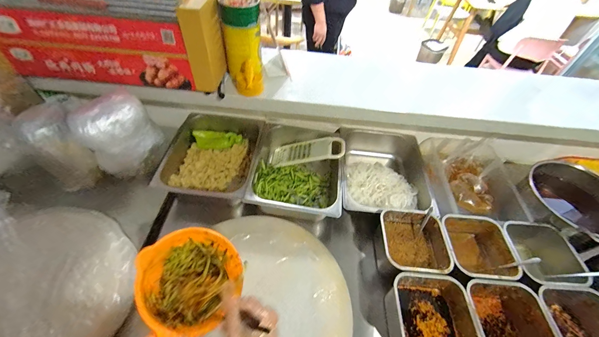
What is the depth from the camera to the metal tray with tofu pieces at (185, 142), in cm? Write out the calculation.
Edges: (150, 185), (264, 121)
Real span across the view ≈ 41.7 cm
Apparent span = √((264 - 150)² + (185 - 121)²) = 131 px
Focal length ≈ 260 px
Depth = focal length · real span / apparent span = 260 · 41.7 / 131 = 82.8 cm
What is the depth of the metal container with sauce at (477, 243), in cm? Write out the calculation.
Edges: (443, 217), (521, 276)
Real span across the view ≈ 25.3 cm
Apparent span = √((521 - 443)² + (276 - 217)²) = 98 px
Depth = focal length · real span / apparent span = 260 · 25.3 / 98 = 67.1 cm
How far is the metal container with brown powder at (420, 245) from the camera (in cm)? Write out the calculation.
Edges: (375, 259), (453, 259)
Real span across the view ≈ 20.2 cm
Apparent span = 453 - 375 = 78 px
Depth = focal length · real span / apparent span = 260 · 20.2 / 78 = 67.3 cm
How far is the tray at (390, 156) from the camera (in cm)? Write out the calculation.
Edges: (341, 183), (428, 183)
Real span across the view ≈ 27.8 cm
Apparent span = 428 - 341 = 87 px
Depth = focal length · real span / apparent span = 260 · 27.8 / 87 = 83.1 cm
